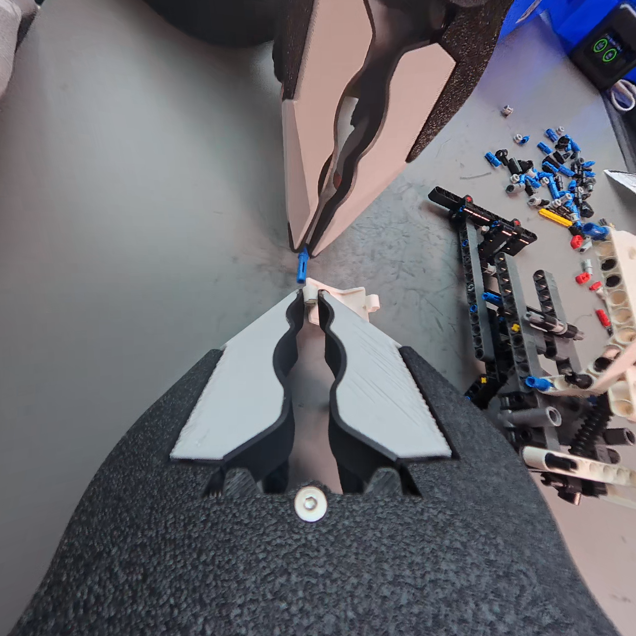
[INFO] pixel (428, 240) z distance from camera: 21 centimeters
[INFO] range to pixel (22, 206): 13 centimeters
[INFO] dist pixel (231, 315) to pixel (615, 545): 29 centimeters
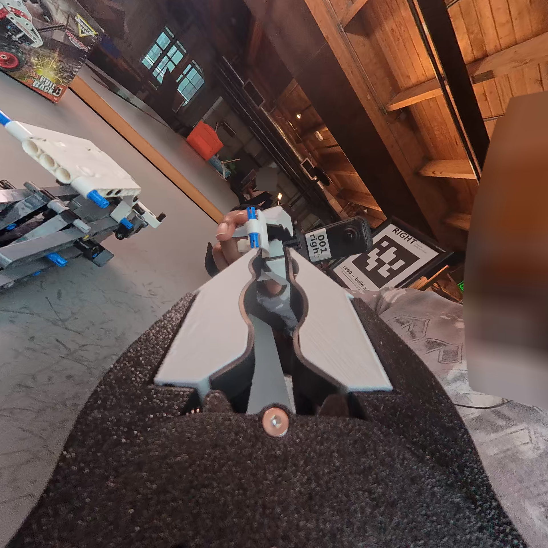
[INFO] pixel (258, 66) z distance from camera: 454 centimeters
[INFO] range to pixel (21, 491): 9 centimeters
[INFO] dist pixel (220, 185) to pixel (21, 491): 131 centimeters
